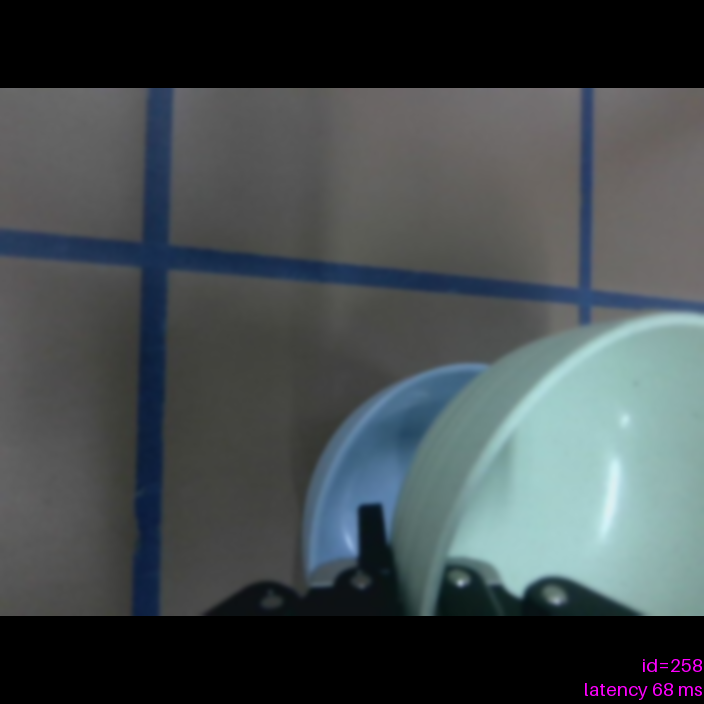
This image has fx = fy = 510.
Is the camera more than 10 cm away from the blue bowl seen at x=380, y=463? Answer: Yes
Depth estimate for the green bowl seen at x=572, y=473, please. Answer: Depth: 16 cm.
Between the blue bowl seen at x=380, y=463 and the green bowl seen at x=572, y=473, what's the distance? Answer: It's about 9 cm.
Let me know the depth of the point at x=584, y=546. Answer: The point at x=584, y=546 sits about 17 cm away.
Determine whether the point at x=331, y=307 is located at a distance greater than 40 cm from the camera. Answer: No
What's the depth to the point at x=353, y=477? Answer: Close to 22 cm.
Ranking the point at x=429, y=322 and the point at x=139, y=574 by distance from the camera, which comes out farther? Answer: The point at x=429, y=322 is the farther one.
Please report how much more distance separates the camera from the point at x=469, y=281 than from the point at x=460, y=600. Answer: The point at x=469, y=281 is farther by 16 cm.
